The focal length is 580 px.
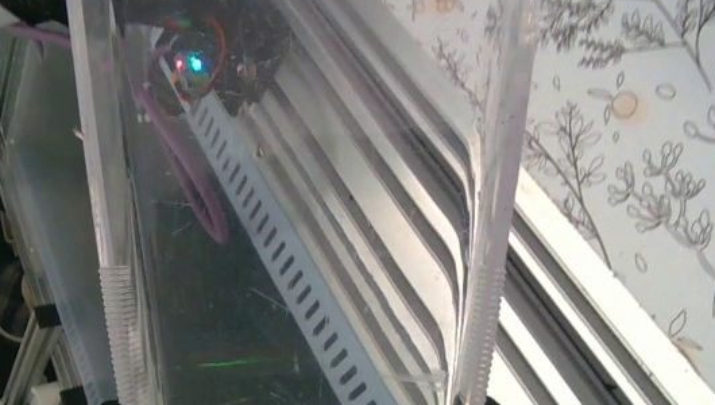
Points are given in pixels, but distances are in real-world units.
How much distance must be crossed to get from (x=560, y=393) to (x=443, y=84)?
0.475 ft

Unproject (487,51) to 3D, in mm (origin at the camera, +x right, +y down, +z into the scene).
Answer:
(56, -66, 264)

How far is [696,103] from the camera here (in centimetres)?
21.1

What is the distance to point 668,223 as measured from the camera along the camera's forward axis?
21.8cm

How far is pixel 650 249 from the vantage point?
0.730ft

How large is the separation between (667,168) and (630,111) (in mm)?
24

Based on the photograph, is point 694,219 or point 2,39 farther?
point 2,39

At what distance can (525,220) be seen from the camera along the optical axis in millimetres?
255

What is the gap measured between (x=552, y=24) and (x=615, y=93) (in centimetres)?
3.8

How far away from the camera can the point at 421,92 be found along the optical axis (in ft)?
0.925

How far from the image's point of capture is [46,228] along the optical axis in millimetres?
686

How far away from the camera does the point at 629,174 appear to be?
0.227 meters

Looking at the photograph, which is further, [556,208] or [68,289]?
[68,289]

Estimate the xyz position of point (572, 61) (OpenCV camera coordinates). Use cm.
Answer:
(8.3, -5.5, 23.8)

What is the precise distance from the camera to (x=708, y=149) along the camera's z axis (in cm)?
20.9

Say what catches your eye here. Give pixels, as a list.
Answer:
- clear plastic panel [298, 235]

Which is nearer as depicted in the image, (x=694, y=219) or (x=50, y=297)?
(x=694, y=219)

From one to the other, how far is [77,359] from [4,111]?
36.7cm
